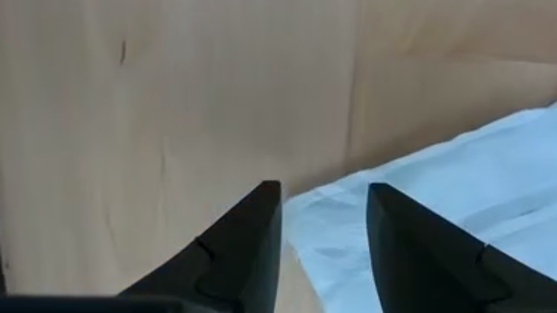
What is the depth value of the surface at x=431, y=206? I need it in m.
0.121m
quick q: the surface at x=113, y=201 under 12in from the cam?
Yes
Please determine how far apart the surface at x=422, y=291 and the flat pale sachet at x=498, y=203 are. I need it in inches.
2.1in
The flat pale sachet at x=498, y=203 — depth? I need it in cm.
11.8cm
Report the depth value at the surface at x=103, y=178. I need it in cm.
13.1cm
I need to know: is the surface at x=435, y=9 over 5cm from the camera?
Yes
